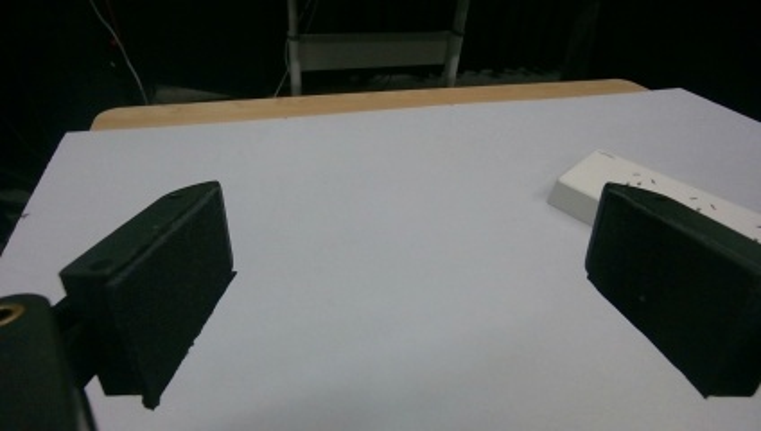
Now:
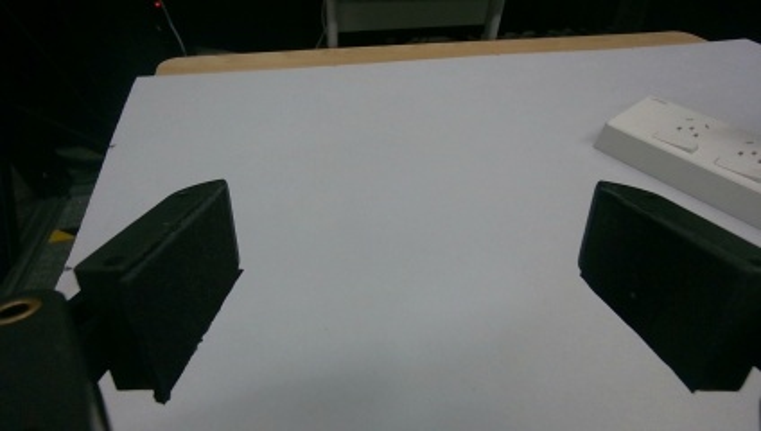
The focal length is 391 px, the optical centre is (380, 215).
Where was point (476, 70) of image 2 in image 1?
[430, 122]
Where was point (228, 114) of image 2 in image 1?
[166, 173]
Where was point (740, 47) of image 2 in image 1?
[678, 98]
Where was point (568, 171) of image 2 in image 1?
[522, 231]
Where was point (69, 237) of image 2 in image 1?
hidden
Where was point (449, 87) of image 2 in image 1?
[403, 139]
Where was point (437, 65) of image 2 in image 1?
[391, 116]
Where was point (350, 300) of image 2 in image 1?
[285, 401]
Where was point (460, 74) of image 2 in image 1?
[414, 126]
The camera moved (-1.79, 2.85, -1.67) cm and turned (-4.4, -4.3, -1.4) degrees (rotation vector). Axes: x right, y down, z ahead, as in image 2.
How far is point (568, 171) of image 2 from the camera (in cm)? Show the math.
Match in image 1: (522, 231)
Lens distortion: small
Corrected for the turn = (522, 231) rotated by (4.4, 4.3, 1.4) degrees = (556, 205)
Shift in y = 205 - 171 = 34 px
Pixels from centre = 205 - 215 = -10 px
Depth = (focal length × move down - pixels from centre × move ahead) / shift = (391 × 2.85 - (-10) × (-1.67)) / 34 = (1114.35 - 16.7) / 34 = 1097.65 / 34 = 32.3 cm
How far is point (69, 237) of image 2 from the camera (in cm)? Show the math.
Match in image 1: hidden, so can't triangulate
Depth by eye ≈ 119.0 cm
